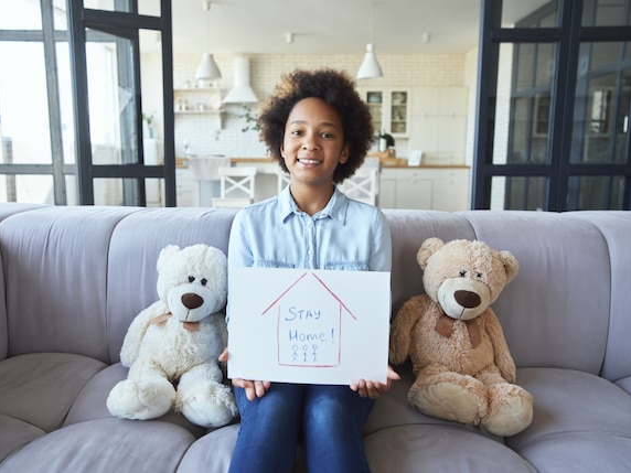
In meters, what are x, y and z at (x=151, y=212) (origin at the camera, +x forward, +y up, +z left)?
(1.60, 0.08, 0.57)

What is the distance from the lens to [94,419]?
3.73 ft

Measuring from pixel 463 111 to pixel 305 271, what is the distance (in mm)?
7326

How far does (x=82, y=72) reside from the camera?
2.35 meters

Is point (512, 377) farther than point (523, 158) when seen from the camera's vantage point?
No

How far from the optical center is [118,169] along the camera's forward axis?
252cm

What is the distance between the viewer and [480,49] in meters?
2.31

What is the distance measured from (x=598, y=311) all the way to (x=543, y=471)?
67 cm

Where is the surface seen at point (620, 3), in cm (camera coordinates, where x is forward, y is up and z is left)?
(245, 121, -159)

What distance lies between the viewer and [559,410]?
1.21m

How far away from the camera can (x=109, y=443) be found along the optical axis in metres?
1.01

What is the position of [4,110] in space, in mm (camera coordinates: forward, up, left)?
(3658, 1003, 2476)

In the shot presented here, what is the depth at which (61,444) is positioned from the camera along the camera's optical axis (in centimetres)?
101

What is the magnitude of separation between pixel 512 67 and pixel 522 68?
0.28ft

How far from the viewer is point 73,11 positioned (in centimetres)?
230

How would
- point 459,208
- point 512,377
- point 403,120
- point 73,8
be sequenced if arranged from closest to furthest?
point 512,377 → point 73,8 → point 459,208 → point 403,120

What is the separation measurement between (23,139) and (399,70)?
19.0 feet

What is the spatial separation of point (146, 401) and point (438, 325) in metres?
0.79

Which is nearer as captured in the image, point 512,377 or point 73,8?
point 512,377

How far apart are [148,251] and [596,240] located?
4.71 feet

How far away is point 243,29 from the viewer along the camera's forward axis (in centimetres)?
614

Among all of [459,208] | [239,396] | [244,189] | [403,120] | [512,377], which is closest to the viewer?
[239,396]

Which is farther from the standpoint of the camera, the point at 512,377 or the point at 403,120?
the point at 403,120
